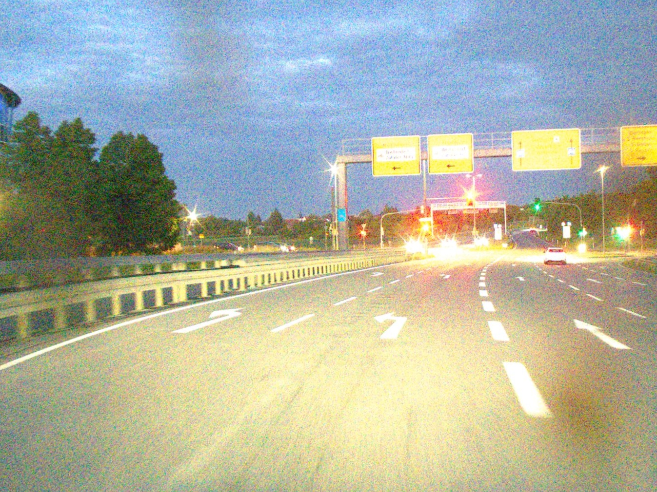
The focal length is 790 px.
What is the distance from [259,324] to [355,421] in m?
8.70

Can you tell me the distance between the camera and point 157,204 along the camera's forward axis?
7432 centimetres

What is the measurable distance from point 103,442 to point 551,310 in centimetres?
1605

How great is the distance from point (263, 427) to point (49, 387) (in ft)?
10.4

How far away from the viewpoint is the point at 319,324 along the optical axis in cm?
1561

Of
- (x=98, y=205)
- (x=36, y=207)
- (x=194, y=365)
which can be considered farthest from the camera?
(x=98, y=205)

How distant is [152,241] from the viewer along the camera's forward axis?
75.1 m

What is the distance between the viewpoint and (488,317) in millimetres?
18072

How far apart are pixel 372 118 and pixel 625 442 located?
1699 inches

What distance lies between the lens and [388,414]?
7.29 meters

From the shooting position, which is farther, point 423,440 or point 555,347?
point 555,347

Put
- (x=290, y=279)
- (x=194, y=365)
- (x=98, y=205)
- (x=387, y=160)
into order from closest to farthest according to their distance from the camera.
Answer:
(x=194, y=365) < (x=290, y=279) < (x=387, y=160) < (x=98, y=205)

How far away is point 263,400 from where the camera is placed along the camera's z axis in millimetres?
7980

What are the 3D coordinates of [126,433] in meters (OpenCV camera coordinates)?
(-1.67, 1.48, 6.63)

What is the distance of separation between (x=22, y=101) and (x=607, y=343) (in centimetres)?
7707

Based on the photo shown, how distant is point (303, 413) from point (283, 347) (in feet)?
15.4

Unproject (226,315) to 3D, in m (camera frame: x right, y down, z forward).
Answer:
(-2.20, 1.44, 17.11)

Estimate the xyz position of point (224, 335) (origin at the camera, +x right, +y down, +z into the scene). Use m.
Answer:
(-1.76, 1.46, 13.47)

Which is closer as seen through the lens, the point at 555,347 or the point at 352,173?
the point at 555,347

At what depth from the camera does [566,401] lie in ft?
26.3

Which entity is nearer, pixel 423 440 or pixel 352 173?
pixel 423 440

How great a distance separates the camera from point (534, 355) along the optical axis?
1152cm

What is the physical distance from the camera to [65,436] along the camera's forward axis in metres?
6.58
